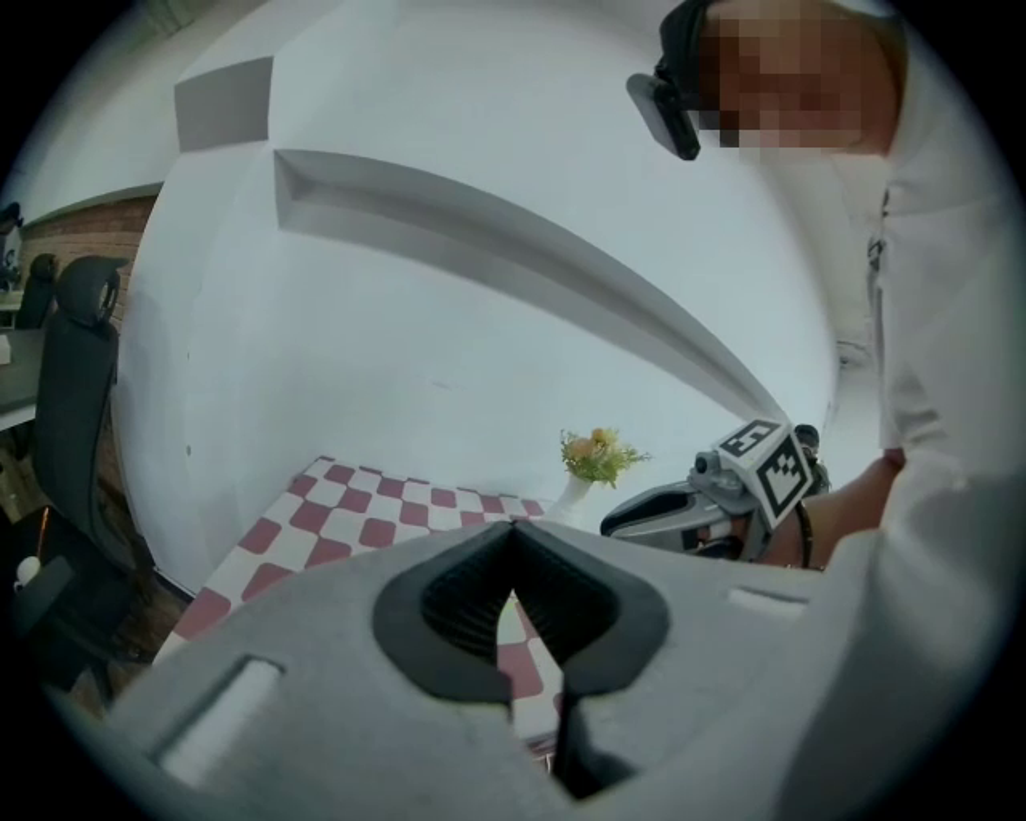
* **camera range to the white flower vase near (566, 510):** 515 mm
